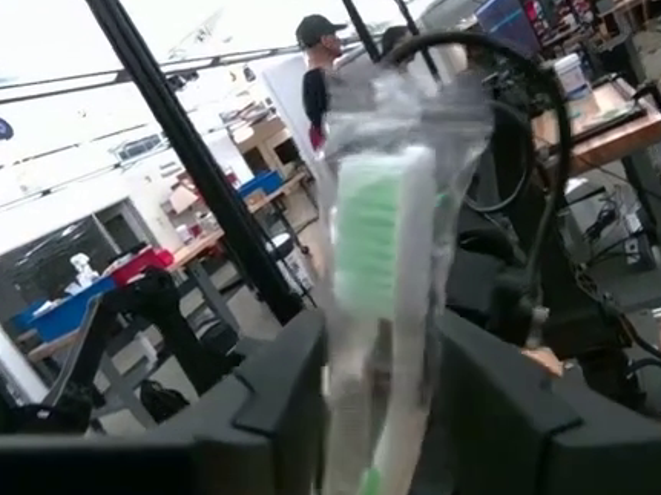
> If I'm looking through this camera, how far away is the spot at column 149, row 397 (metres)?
3.601 metres
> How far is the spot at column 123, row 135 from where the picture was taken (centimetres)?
507.1 centimetres
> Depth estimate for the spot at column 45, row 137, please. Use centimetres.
470.9 centimetres
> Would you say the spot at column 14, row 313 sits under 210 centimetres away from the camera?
no
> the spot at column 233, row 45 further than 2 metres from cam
yes
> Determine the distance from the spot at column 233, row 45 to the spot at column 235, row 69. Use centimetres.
29.5 centimetres
